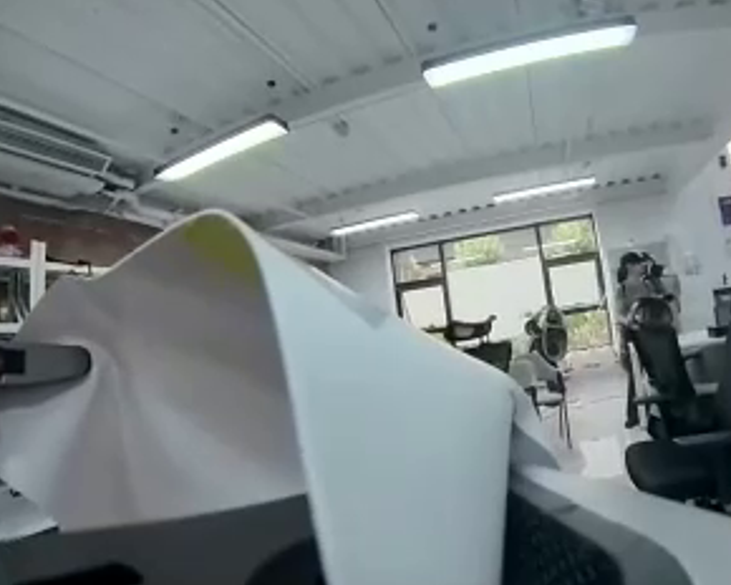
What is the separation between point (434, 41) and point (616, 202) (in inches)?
139.82

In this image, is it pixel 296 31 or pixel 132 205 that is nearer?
pixel 296 31

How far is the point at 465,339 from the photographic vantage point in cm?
209.6

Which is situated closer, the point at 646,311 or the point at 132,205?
the point at 646,311

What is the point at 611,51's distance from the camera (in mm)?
1934

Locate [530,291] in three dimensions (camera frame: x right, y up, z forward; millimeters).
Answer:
(2114, 9, 4589)

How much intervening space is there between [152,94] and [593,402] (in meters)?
4.72

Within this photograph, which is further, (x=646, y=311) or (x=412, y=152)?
(x=412, y=152)

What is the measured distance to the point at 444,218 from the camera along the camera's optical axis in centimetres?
505.8

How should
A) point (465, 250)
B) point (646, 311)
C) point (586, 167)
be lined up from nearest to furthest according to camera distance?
point (646, 311) → point (586, 167) → point (465, 250)

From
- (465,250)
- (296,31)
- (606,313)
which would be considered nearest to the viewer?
(296,31)

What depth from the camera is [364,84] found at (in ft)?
7.68

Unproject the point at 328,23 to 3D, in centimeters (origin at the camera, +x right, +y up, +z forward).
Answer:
(-28.6, 150.1, 194.2)

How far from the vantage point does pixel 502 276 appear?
4.75 meters

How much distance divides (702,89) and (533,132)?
5.292 feet

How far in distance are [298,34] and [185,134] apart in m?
1.48

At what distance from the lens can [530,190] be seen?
3847mm

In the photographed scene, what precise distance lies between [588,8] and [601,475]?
105.00 inches

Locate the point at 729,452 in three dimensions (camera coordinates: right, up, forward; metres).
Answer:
(1.187, -0.585, 0.848)

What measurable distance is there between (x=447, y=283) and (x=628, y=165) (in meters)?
2.83

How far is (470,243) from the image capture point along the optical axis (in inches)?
194.95

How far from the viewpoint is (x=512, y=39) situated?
1.60 metres

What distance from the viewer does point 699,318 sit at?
3674 mm
